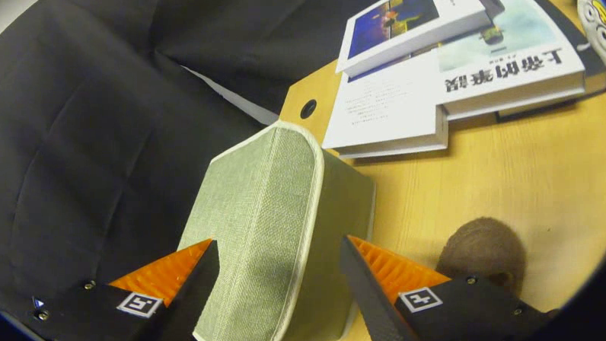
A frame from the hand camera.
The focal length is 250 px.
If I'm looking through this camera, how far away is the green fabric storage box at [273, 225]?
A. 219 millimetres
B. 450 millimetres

A

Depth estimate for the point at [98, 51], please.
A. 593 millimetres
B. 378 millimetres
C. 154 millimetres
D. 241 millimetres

A

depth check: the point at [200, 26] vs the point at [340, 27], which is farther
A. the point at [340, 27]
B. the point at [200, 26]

B

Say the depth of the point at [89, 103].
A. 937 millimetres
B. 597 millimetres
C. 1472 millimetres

B

